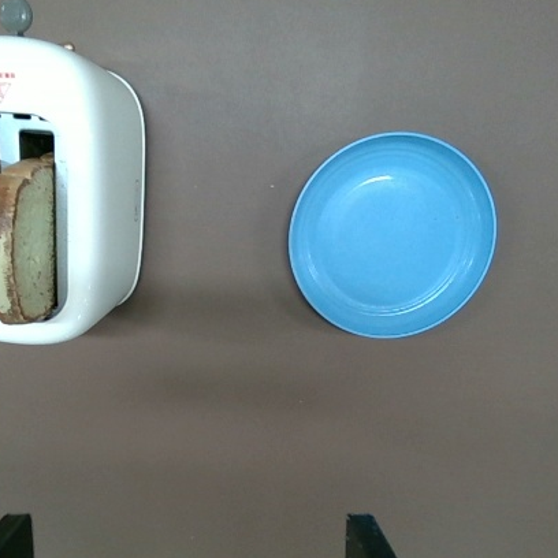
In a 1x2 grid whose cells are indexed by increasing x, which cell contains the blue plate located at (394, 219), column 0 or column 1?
column 1

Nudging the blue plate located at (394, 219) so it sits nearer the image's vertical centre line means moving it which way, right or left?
left

